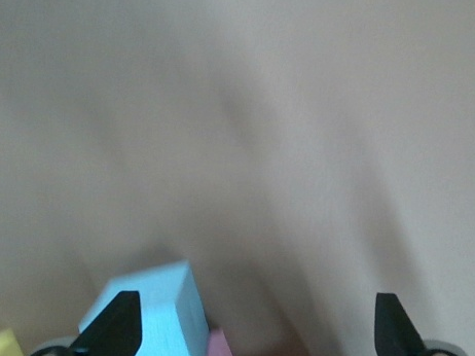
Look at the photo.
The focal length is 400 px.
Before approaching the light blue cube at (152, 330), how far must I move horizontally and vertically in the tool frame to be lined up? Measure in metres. Shift 0.065 metres left and 0.040 metres down.
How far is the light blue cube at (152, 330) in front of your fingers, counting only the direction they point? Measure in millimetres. The light blue cube at (152, 330): 62 millimetres.
